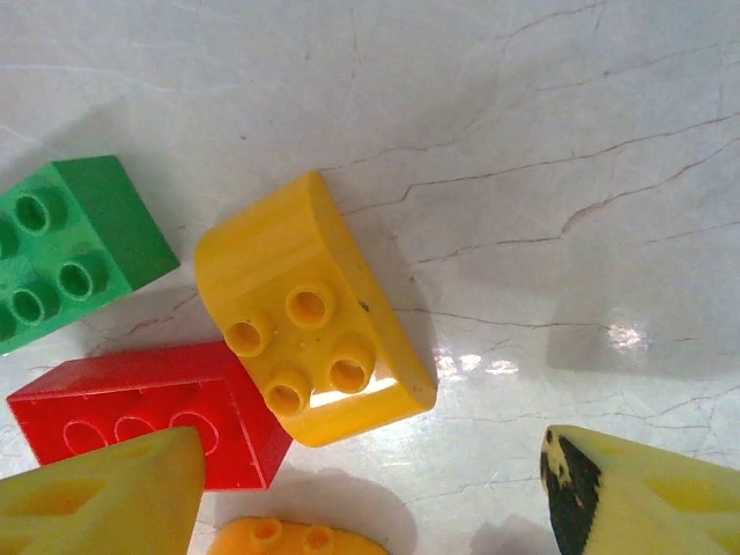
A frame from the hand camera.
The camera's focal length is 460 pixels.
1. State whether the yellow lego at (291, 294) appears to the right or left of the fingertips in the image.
left
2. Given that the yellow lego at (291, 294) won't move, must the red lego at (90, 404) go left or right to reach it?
right
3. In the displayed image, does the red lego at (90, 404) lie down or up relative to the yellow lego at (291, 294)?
down
